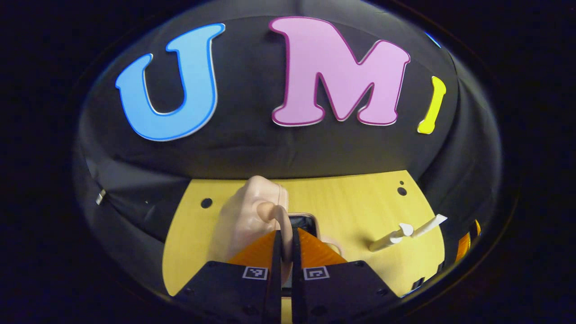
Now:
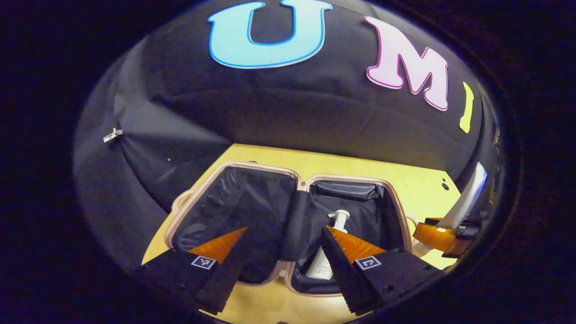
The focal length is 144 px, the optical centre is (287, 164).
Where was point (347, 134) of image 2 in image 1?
[277, 168]
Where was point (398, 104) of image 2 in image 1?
[323, 135]
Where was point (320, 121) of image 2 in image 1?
[247, 164]
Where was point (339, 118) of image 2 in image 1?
[263, 159]
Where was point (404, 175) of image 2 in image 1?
[349, 188]
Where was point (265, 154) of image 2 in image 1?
[216, 189]
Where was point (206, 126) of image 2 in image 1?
[163, 174]
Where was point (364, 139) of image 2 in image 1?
[296, 169]
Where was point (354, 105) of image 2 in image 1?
[272, 148]
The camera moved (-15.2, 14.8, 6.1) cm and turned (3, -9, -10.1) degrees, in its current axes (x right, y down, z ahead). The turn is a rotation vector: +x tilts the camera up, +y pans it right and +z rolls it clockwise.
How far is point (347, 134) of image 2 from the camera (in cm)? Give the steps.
Same point in image 1: (277, 168)
Lens distortion: too large to triangulate
Depth ≈ 41.8 cm
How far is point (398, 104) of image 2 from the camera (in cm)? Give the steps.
Same point in image 1: (323, 135)
Lens distortion: too large to triangulate
Depth ≈ 28.4 cm
